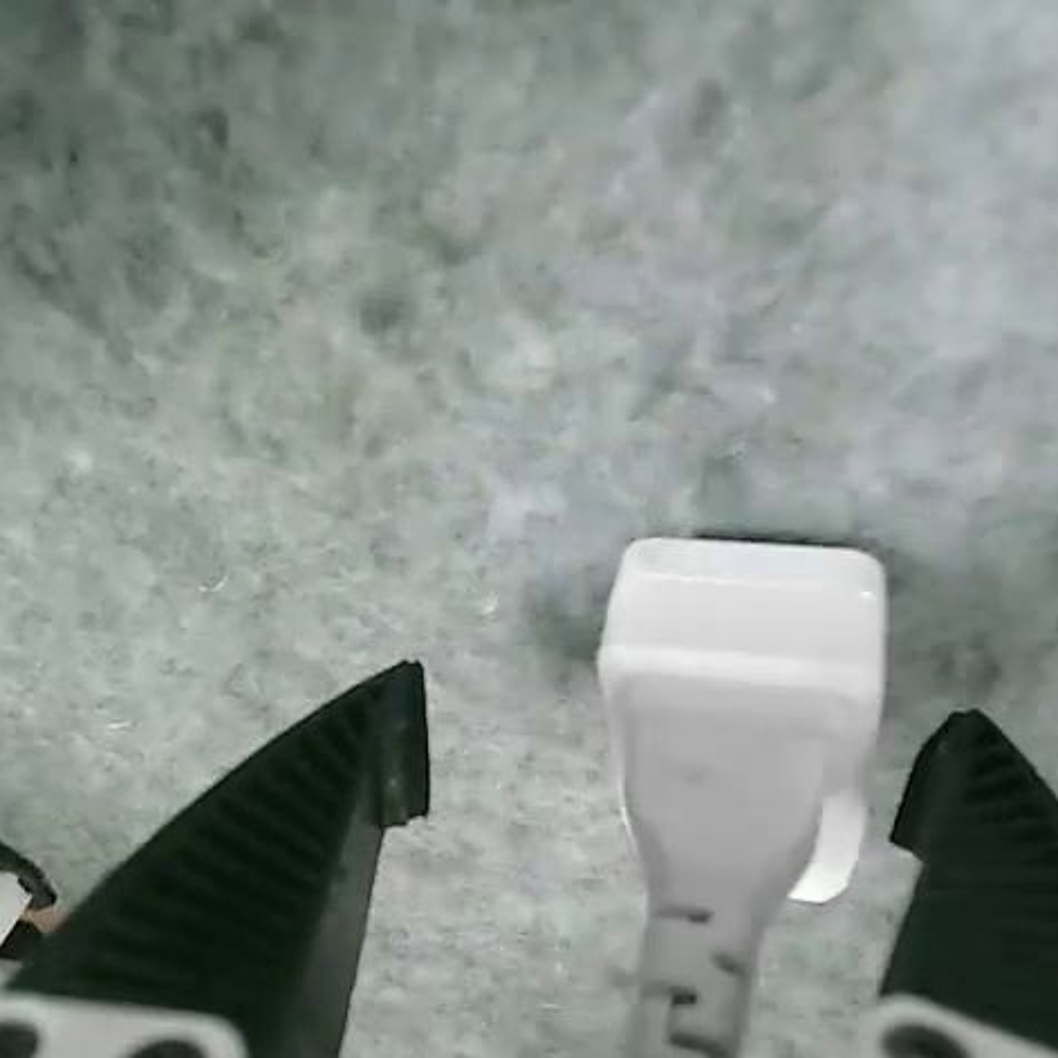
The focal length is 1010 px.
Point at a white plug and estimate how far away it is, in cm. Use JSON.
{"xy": [747, 675], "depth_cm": 10.4}
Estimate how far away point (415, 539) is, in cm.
13.0
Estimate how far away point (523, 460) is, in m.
0.118
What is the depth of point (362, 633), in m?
0.145
